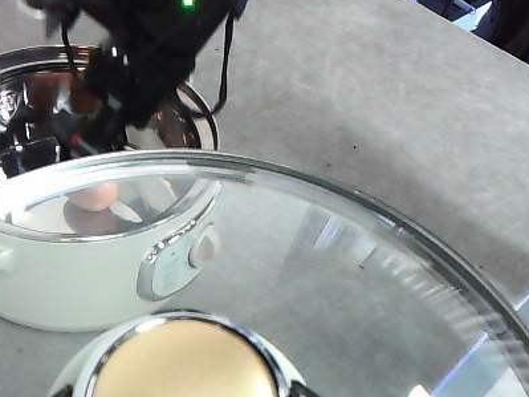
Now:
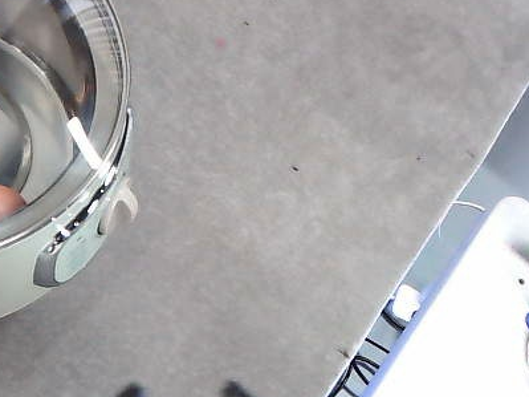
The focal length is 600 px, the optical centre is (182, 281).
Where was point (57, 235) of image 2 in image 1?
[155, 246]
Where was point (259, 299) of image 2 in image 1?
[324, 356]
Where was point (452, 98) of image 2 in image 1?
[514, 227]
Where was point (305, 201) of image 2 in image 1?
[372, 288]
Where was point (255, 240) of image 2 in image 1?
[324, 312]
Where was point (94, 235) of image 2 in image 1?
[186, 262]
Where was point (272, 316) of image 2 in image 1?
[335, 371]
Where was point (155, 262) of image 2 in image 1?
[236, 316]
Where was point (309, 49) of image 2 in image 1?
[381, 184]
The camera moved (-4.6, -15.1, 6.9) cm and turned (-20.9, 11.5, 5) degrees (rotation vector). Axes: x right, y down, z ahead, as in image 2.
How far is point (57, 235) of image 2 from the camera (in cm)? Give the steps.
Match in image 1: (155, 246)
Lens distortion: small
Without the rotation = (155, 246) rotated by (20.9, -11.5, -5) degrees = (8, 14)
Shift in y = 14 − 235 = -221 px
Pixels from centre = 14 − 281 = -267 px
Depth = (focal length × move down − pixels from centre × move ahead) ÷ shift = (600 × (-15.1) − (-267) × 6.9) ÷ (-221) = (-9060 − (-1842.3)) ÷ (-221) = -7217.7 ÷ (-221) = 32.7 cm
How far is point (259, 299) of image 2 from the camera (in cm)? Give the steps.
Match in image 1: (324, 356)
Lens distortion: small
Without the rotation = (324, 356) rotated by (20.9, -11.5, -5) degrees = (198, 127)
Shift in y = 127 − 299 = -172 px
Pixels from centre = 127 − 281 = -154 px
Depth = (focal length × move down − pixels from centre × move ahead) ÷ shift = (600 × (-15.1) − (-154) × 6.9) ÷ (-172) = (-9060 − (-1062.6)) ÷ (-172) = -7997.4 ÷ (-172) = 46.5 cm
